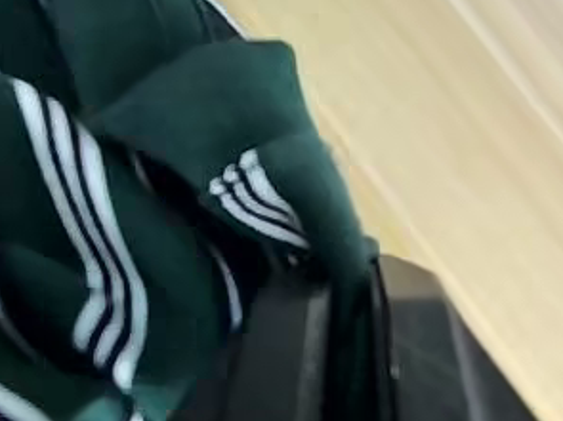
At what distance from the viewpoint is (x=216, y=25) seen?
132 millimetres

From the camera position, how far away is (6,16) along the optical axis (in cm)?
12.5

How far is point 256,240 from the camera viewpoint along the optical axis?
91 millimetres

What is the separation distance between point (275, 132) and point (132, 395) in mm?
47

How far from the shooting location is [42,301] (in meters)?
0.085

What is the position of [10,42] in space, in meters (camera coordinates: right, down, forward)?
(-0.056, -0.035, 0.123)

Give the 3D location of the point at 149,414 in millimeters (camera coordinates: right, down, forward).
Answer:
(-20, 31, 88)

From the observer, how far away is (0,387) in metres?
0.080

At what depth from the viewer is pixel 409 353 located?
2.56 inches

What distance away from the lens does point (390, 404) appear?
60 mm

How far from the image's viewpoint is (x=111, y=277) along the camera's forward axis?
0.309 feet

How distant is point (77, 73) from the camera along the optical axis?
0.402ft

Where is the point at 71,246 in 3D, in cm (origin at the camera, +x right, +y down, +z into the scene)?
(-3.4, 0.6, 9.6)

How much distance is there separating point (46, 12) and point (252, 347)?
0.319 ft
